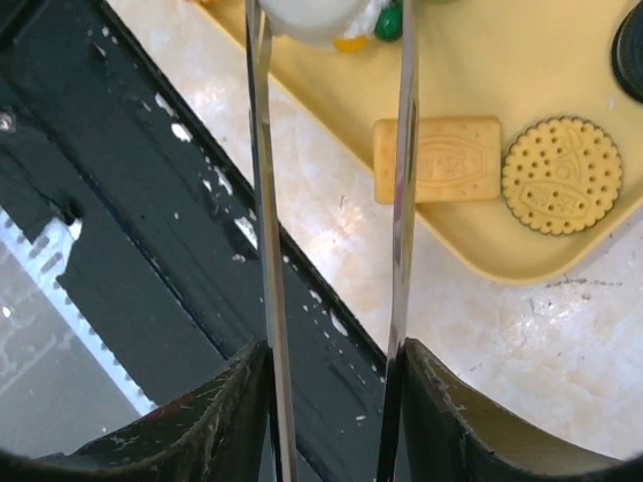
### If the round biscuit at 560,175 slid steadily rightward across the picture while the rectangular biscuit at 454,158 stayed put, would their side-to-side gap shrink at first? Return JSON.
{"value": "no"}

### To blur out the rectangular biscuit at 454,158 for privacy, which half of the image can stay sharp, left or right? Return JSON.
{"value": "left"}

